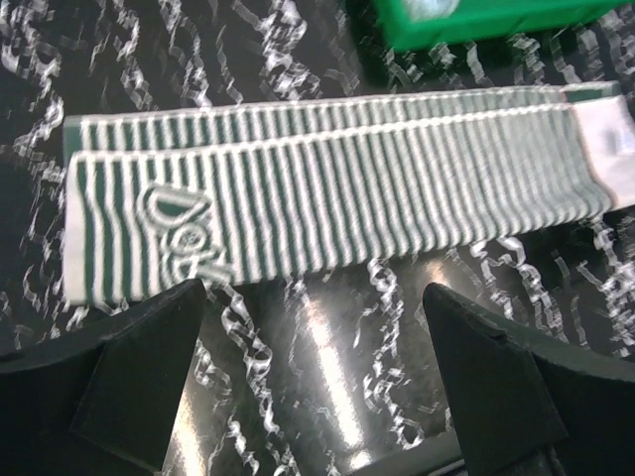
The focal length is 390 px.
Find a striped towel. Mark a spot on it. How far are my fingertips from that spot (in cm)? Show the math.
Where the fingertips would meet: at (314, 292), depth ≈ 14.9 cm
Striped towel: at (239, 193), depth ≈ 41.6 cm
Forward = object depth - fingertip depth = 41.6 - 14.9 = 26.7 cm
Right of the fingertips ≈ -8.3 cm
Down from the fingertips ≈ -7.1 cm
Distance = √(forward² + right² + down²) = √(26.7² + (-8.3)² + (-7.1)²) = 28.8 cm
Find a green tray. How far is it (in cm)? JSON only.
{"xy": [477, 19], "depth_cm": 45.1}
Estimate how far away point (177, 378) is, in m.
0.121
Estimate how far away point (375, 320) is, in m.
0.422
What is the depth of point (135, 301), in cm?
37.8
